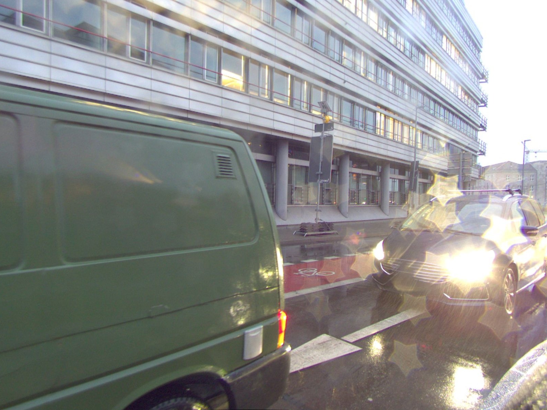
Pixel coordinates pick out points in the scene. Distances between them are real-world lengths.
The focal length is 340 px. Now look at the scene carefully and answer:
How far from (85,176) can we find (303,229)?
13.6 metres

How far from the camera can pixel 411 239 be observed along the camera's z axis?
5355mm

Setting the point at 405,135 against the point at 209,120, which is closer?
the point at 209,120

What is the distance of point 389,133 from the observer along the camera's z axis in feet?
84.6

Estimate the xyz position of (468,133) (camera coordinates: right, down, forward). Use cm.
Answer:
(2195, -779, 3996)

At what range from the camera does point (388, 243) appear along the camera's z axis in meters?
5.54

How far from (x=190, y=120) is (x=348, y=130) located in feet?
64.6

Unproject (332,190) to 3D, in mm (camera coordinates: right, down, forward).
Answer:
(3673, -913, 21642)

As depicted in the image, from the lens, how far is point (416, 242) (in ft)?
17.0

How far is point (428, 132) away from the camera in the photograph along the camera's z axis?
30.7 m

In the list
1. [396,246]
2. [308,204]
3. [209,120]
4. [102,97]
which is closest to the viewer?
[102,97]

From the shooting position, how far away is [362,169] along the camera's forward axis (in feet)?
78.5

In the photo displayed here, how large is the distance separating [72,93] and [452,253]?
4.83m

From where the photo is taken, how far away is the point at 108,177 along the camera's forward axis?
1.20 metres

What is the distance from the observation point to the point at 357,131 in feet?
69.3

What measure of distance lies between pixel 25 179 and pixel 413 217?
20.8ft

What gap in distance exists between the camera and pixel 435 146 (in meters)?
31.6

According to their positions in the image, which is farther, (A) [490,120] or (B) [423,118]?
(A) [490,120]

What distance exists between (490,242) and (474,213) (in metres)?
3.79

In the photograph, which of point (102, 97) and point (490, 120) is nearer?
point (102, 97)

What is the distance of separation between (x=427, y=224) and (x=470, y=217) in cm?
263

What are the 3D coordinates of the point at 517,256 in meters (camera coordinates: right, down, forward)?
(3.33, 0.68, 4.92)

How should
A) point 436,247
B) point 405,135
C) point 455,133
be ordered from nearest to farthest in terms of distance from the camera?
point 436,247 < point 405,135 < point 455,133
